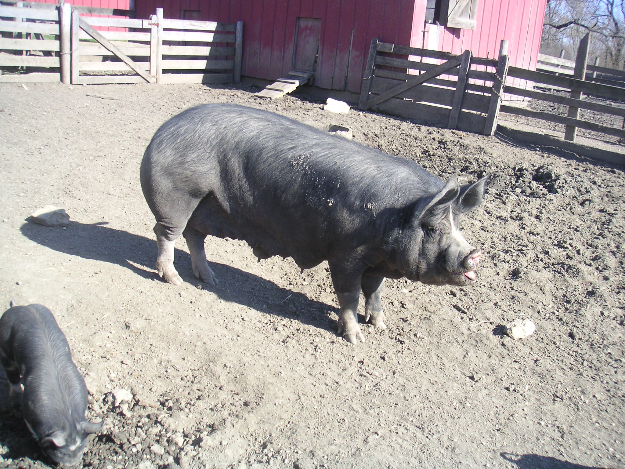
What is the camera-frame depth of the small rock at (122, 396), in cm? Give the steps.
Edges: (113, 396), (132, 396)
Physical size across the view ≈ 6.5 cm
Size in pixels = 132 − 113 = 19 px
Focal length ≈ 690 px
Distance from the camera = focal length × physical size ÷ size in pixels = 690 × 6.5 ÷ 19 = 236.1 cm
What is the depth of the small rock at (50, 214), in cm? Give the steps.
Edges: (31, 215), (69, 216)
Physical size across the view ≈ 23.3 cm
Size in pixels = √((69 − 31)² + (216 − 215)²) = 38 px
Distance from the camera = focal length × physical size ÷ size in pixels = 690 × 23.3 ÷ 38 = 423.1 cm
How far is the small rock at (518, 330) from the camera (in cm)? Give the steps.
Edges: (504, 329), (535, 329)
Physical size across the view ≈ 13.9 cm
Size in pixels = 535 − 504 = 31 px
Distance from the camera = focal length × physical size ÷ size in pixels = 690 × 13.9 ÷ 31 = 309.4 cm
